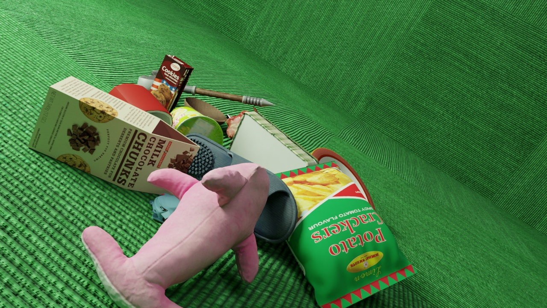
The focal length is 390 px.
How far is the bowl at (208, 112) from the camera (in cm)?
99.0
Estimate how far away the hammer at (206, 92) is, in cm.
96.6
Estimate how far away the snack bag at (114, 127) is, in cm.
57.1
